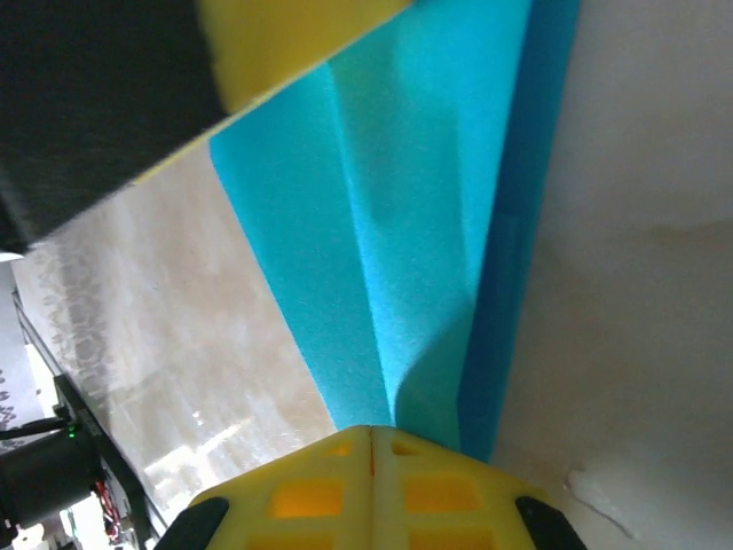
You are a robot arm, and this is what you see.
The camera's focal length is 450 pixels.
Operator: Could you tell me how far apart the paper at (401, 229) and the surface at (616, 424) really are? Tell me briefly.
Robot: 4.8 centimetres or so.
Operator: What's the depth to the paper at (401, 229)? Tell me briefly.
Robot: Depth: 8.5 centimetres.
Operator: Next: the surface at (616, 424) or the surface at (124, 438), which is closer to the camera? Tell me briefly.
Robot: That would be the surface at (616, 424).
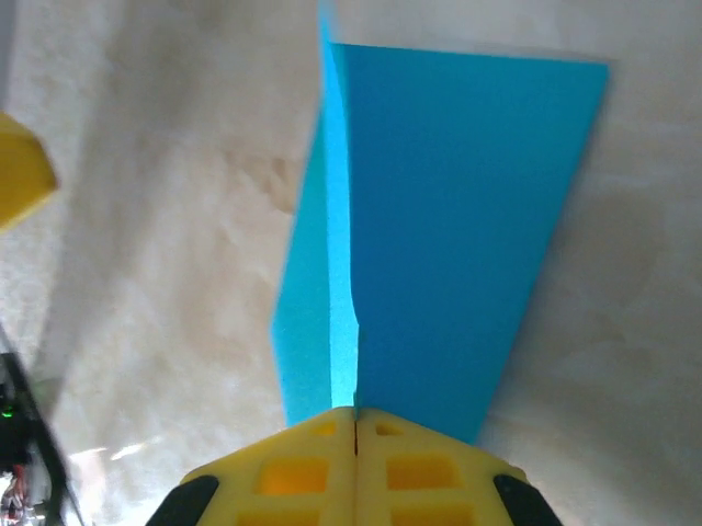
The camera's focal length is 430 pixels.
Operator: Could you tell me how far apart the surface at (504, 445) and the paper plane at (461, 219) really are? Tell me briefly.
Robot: 6.2 centimetres or so.
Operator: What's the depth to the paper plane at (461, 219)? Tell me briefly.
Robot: Depth: 11.8 centimetres.
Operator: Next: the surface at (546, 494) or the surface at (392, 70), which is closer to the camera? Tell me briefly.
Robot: That would be the surface at (546, 494).
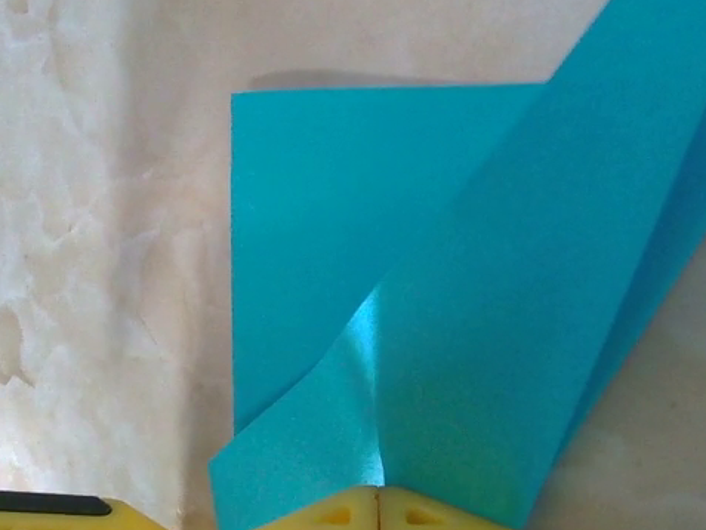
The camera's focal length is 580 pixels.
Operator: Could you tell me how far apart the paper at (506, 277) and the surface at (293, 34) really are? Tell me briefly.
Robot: 5.4 centimetres or so.
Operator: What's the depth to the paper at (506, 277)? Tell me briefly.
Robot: Depth: 7.3 centimetres.
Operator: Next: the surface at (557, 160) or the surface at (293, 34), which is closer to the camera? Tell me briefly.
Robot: That would be the surface at (557, 160).
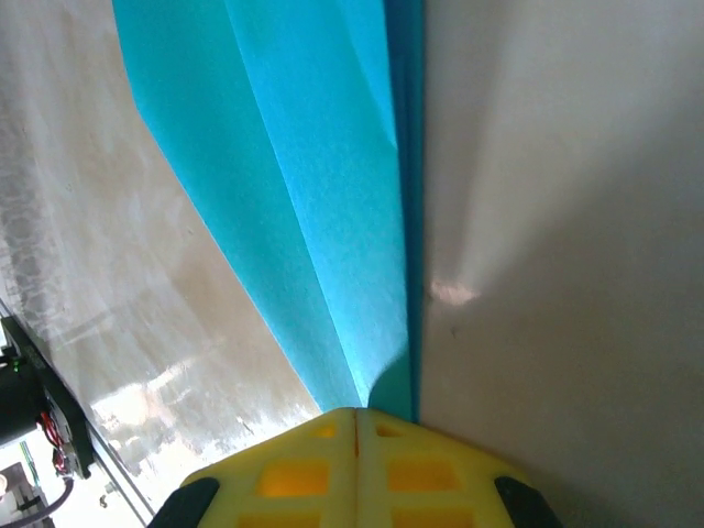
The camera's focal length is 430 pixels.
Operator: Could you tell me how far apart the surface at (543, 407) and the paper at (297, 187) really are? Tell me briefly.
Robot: 5.9 centimetres or so.
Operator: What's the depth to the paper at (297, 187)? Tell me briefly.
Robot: Depth: 8.7 centimetres.
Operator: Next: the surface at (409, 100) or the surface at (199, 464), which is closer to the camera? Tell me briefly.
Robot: That would be the surface at (409, 100).
